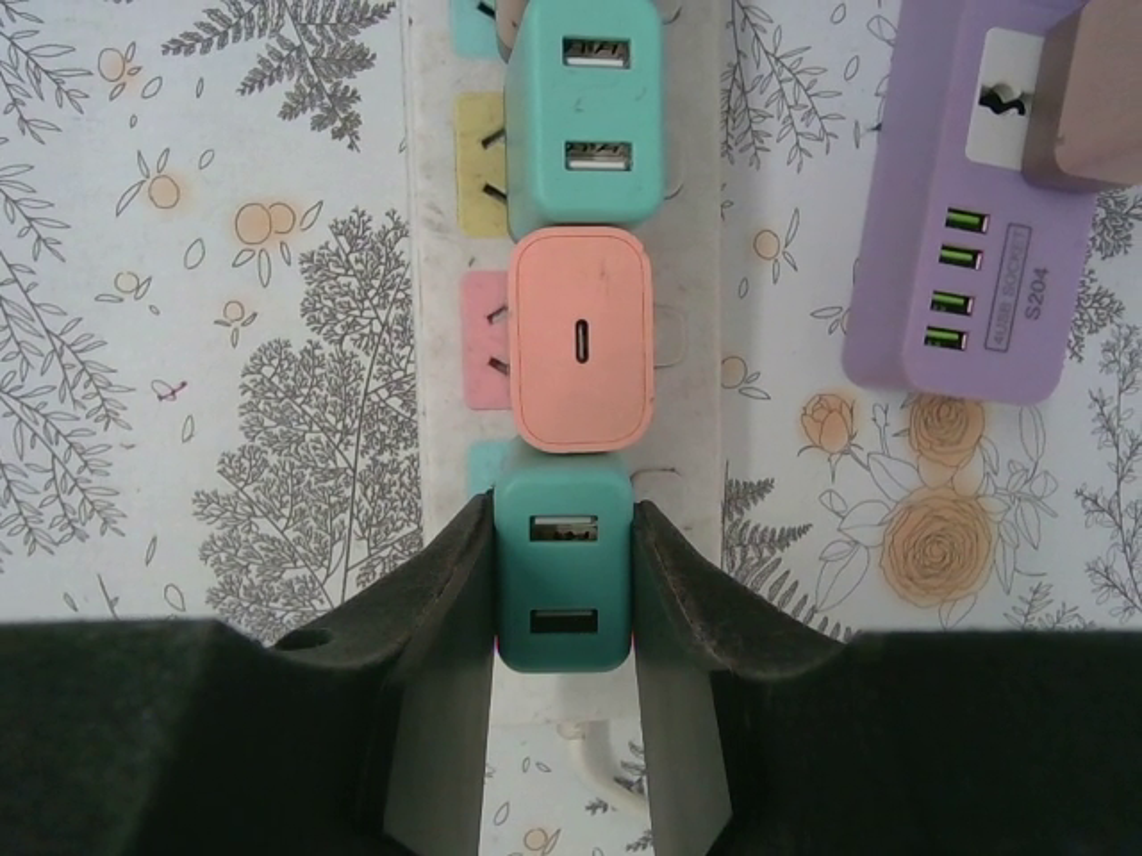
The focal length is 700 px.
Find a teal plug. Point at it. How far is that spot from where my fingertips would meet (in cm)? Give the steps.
Where the fingertips would meet: at (566, 515), depth ≈ 14.9 cm
Teal plug: at (562, 571), depth ≈ 13.1 cm
Ahead = object depth - fingertip depth = 13.1 - 14.9 = -1.8 cm
Right of the fingertips ≈ 0.0 cm
Down from the fingertips ≈ 0.8 cm
Total distance = √(ahead² + right² + down²) = √((-1.8)² + 0.0² + 0.8²) = 2.0 cm
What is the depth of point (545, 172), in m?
0.125
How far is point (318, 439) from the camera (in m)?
0.200
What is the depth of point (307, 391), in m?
0.198
